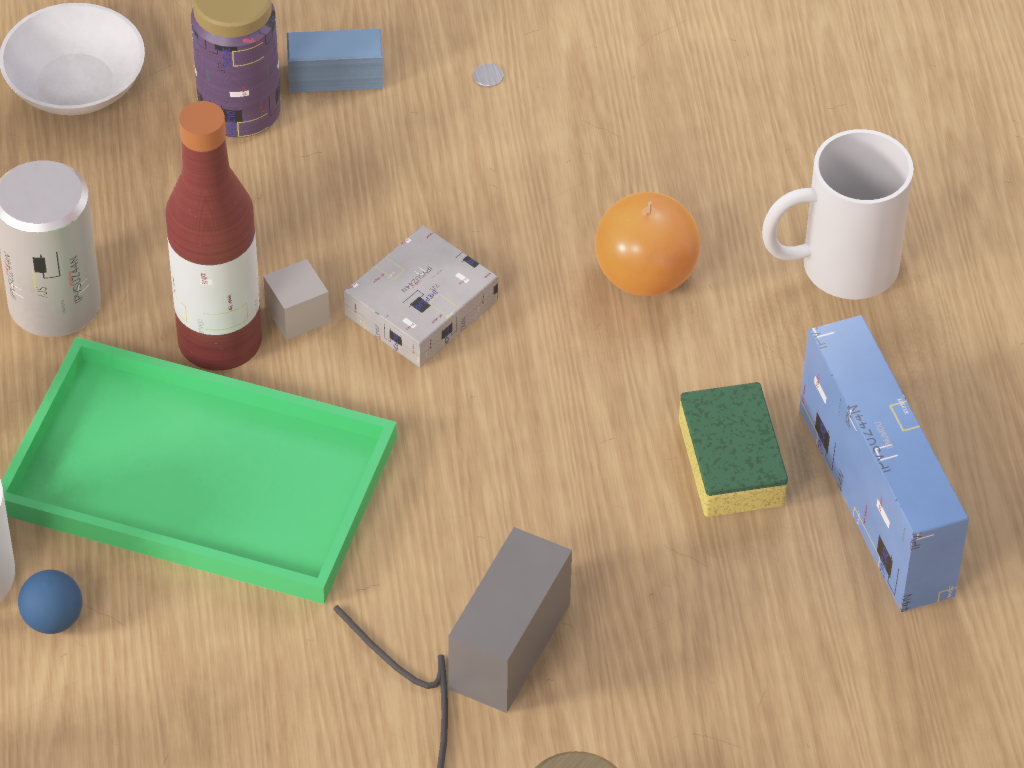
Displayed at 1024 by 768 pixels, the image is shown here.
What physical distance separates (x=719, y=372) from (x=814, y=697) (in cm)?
27.9

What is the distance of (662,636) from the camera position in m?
2.49

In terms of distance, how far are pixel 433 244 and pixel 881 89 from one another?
1.250 ft

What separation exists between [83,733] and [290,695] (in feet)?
0.45

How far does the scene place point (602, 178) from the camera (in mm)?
2747

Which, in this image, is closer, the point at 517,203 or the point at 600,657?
the point at 600,657

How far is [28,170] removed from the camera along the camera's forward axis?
8.477 feet

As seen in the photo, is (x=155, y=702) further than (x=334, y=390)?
No

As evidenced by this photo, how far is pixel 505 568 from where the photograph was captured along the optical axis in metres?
2.45

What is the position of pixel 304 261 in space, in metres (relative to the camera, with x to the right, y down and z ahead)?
(-0.147, -0.087, 2.650)

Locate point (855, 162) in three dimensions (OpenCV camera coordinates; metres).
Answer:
(0.245, -0.158, 2.662)

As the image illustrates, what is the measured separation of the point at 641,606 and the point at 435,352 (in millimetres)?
258

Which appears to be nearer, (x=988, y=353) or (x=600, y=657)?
(x=600, y=657)

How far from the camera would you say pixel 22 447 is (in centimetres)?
256.4

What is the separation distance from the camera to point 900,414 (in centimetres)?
249.9

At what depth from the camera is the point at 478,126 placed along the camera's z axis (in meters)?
2.78

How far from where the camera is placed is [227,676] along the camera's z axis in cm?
247.1
